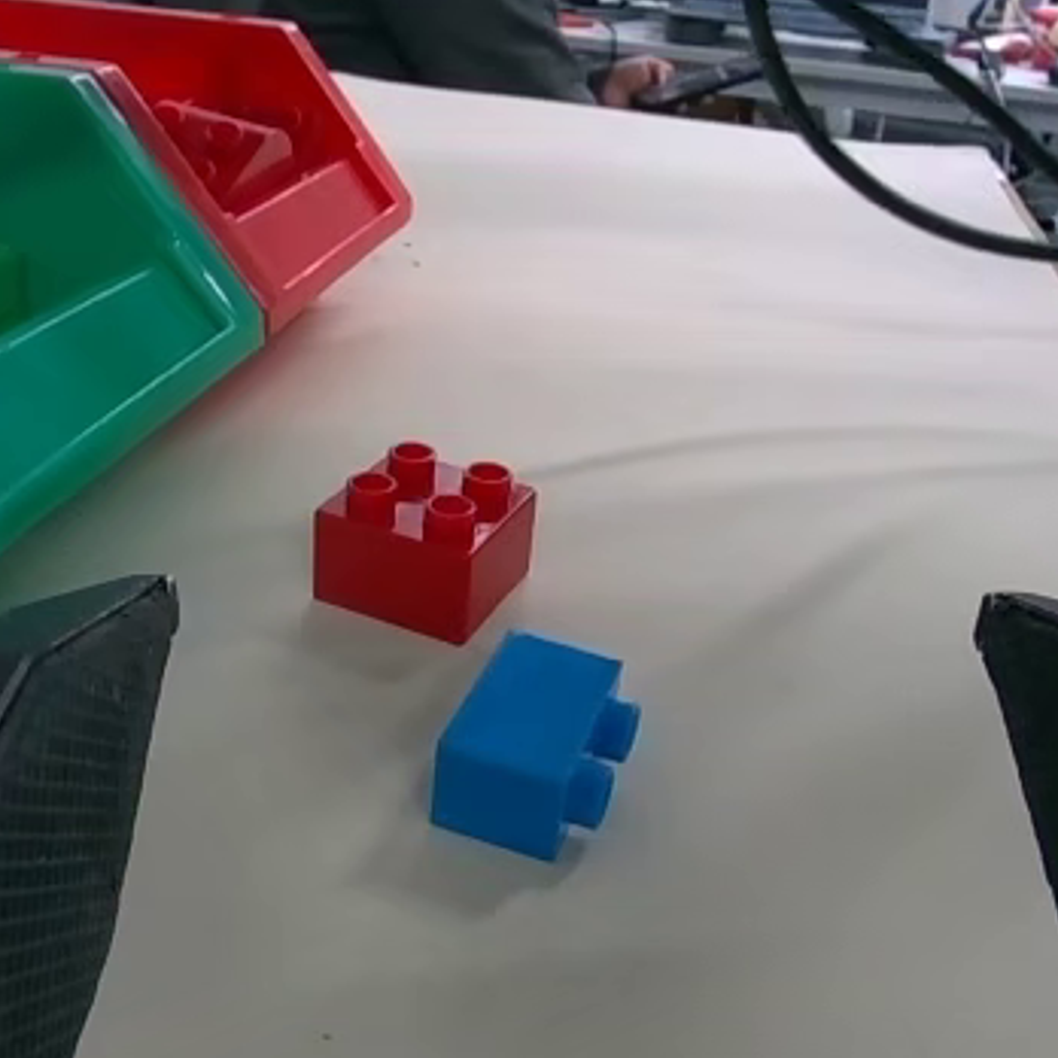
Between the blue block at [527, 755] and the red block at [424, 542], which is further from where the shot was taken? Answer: The red block.
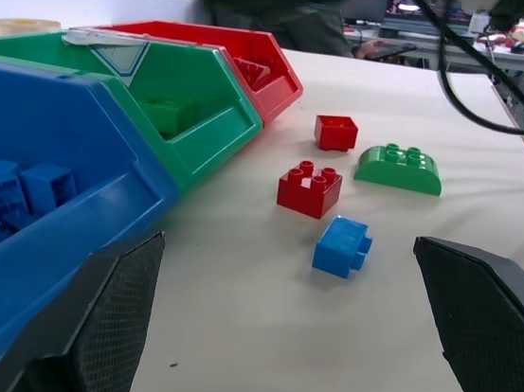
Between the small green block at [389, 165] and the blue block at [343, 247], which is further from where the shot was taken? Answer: The small green block.
